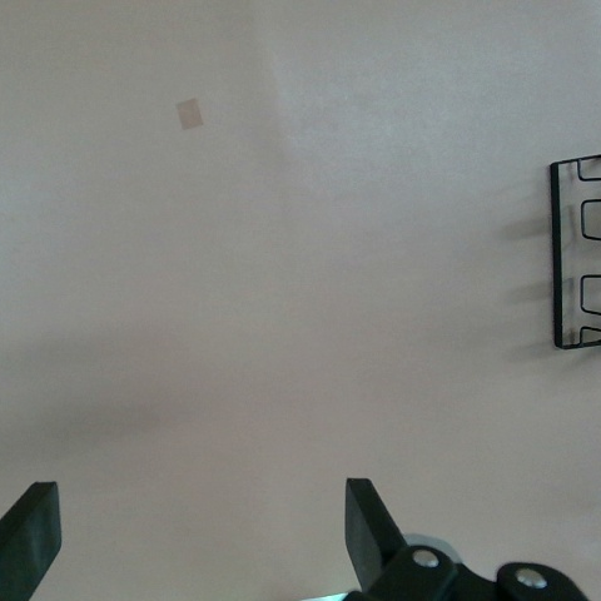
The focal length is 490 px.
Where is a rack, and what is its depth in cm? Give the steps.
Location: (591, 187)
Edges: (590, 155), (590, 346)
Size in pixels = 346 - 155 = 191 px
Physical size ≈ 22.9 cm
Depth = focal length * physical size / size in pixels = 490 * 22.9 / 191 = 58.7 cm
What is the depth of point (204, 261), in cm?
56.7
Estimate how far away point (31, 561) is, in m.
0.130
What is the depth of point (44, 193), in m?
0.548
